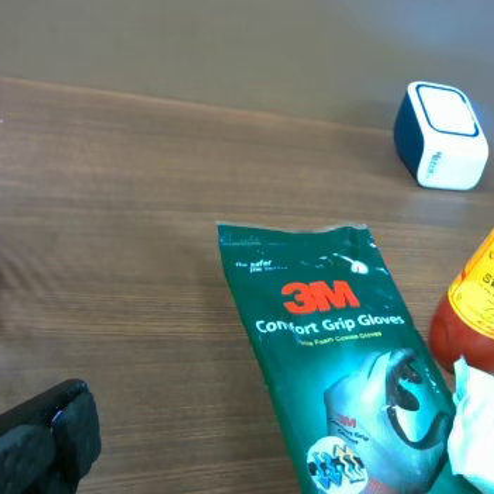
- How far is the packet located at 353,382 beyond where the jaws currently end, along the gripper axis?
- 14.4 centimeters from the fingertips.
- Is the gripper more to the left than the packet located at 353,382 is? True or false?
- True
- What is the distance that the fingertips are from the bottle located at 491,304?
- 23.6 centimeters, roughly.
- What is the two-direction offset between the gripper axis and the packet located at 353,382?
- Go 2.4 centimeters right and 12.9 centimeters down.
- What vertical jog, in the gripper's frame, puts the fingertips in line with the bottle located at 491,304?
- Shift 9.7 centimeters down.
